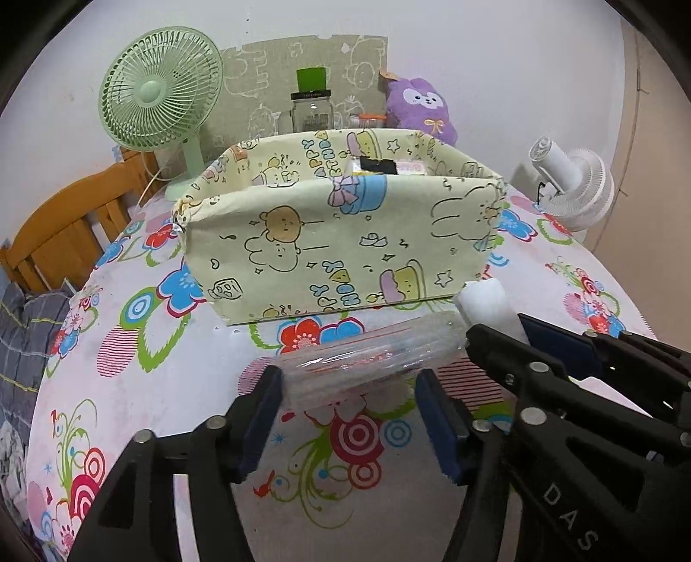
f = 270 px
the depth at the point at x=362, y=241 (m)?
0.142 m
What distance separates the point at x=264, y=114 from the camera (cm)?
45.8 cm
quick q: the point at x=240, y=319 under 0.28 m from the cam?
yes
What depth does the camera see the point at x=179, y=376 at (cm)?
15.5 cm
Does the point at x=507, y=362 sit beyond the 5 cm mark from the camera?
yes
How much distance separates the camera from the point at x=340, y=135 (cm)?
22.2 cm
